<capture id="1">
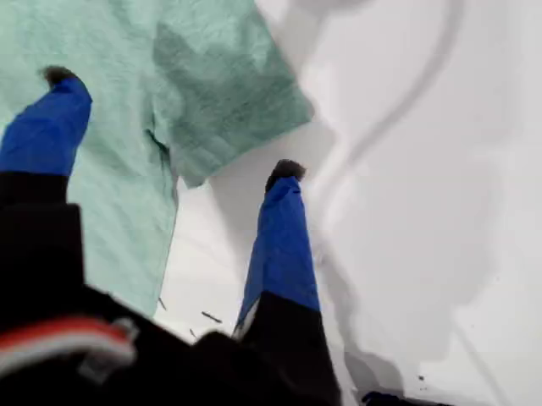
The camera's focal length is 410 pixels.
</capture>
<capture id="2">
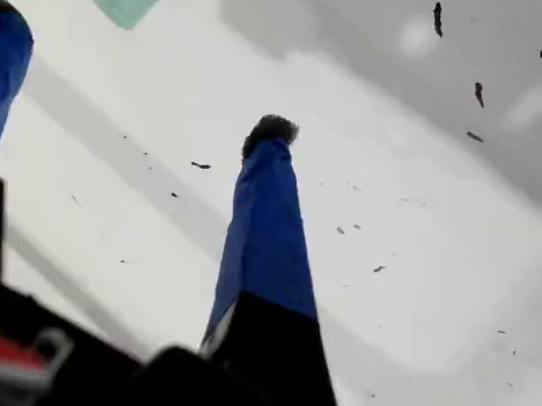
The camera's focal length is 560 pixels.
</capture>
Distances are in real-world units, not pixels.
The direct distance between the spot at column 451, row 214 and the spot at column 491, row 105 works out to 0.048 m.
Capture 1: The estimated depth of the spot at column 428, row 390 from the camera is 0.265 m.
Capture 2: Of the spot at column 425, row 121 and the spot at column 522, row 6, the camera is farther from the spot at column 425, row 121.
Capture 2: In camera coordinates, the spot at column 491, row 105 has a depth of 0.184 m.
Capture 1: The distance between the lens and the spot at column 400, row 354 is 0.261 m.
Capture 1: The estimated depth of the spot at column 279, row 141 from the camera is 0.228 m.
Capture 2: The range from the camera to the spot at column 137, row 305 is 0.352 m.
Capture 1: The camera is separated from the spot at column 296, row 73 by 0.209 m.
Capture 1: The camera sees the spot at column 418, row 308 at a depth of 0.244 m.
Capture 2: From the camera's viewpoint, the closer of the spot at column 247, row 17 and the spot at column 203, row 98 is the spot at column 247, row 17.
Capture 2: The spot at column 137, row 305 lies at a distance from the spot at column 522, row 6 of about 0.274 m.
